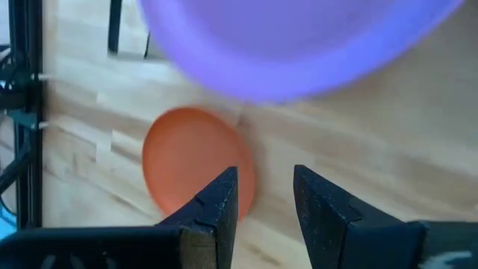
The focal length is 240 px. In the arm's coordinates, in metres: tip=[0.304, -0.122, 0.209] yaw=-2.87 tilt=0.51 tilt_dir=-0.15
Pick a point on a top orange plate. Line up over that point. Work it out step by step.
Top orange plate: pixel (195, 146)
Going straight down, the gripper lands at: (330, 125)
Offset right in the picture ≈ -0.197 m
Offset up in the picture ≈ -0.042 m
Picture right, in the arm's axes = (cos(yaw), sin(yaw)) = (cos(-2.87), sin(-2.87)) = (-0.963, -0.268)
Picture up, in the arm's axes = (-sin(yaw), cos(yaw)) = (0.268, -0.963)
Move = offset right * picture right + offset up * picture up = -0.197 * (-0.963, -0.268) + (-0.042) * (0.268, -0.963) = (0.178, 0.093) m
Target = tip + move = (0.304, -0.122) + (0.178, 0.093) = (0.482, -0.029) m
Distance to move = sqrt(0.178^2 + 0.093^2) = 0.201 m
Lined up to begin with (within 0.02 m)? 0.201 >= 0.02, so no
